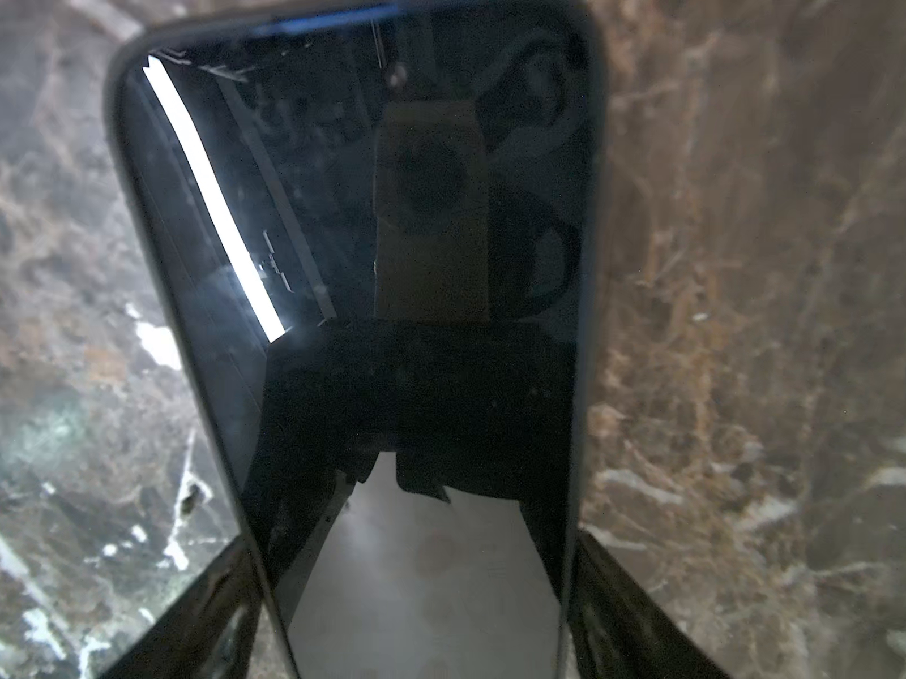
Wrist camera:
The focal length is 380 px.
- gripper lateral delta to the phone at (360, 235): left by 0.009m
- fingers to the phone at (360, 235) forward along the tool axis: 0.011m
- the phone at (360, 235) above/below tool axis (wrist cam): up by 0.071m
